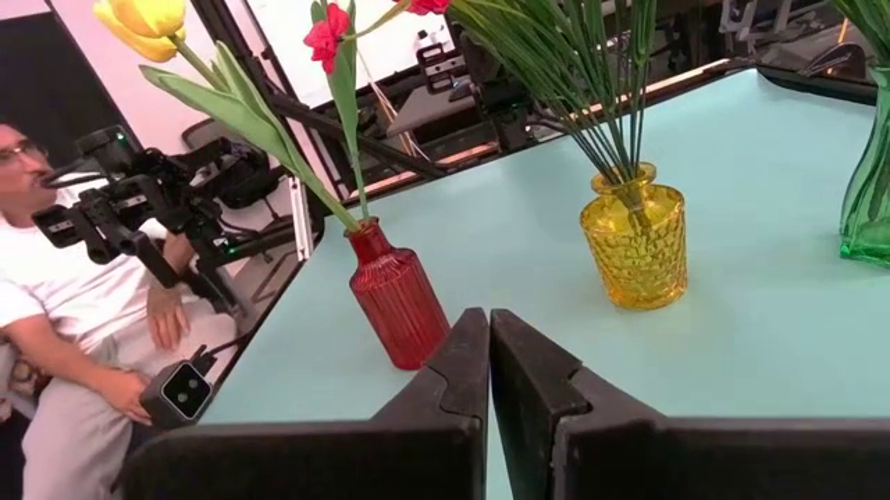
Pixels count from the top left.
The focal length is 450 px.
In this photo, which edge of the green vase at x=867, y=200 faces toward the red vase at x=391, y=285: right or left? Return JSON. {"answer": "left"}
Would moving the gripper leftward in the image take it from the green vase at x=867, y=200 toward the yellow vase at x=634, y=217? Return JSON. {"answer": "yes"}
Cutting away the image from the bottom up, is the red vase at x=391, y=285 gone before the green vase at x=867, y=200? Return JSON. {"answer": "yes"}
After turning the printed photo 180 degrees, which side of the yellow vase at x=634, y=217 is the red vase at x=391, y=285 on, right or left? Return JSON. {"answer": "right"}
